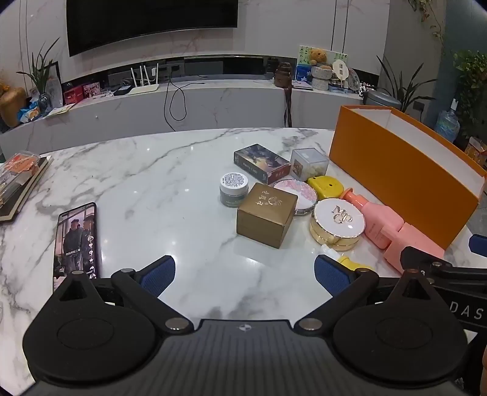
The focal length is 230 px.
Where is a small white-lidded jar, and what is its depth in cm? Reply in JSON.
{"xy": [234, 183], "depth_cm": 31.1}
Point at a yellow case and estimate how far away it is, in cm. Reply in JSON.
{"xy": [327, 186], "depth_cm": 33.6}
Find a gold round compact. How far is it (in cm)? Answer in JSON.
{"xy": [337, 224], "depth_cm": 26.5}
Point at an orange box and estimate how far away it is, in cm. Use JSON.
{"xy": [411, 168], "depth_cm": 27.0}
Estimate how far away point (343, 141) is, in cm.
38.6
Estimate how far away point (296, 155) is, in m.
0.359
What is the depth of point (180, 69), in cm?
131.9
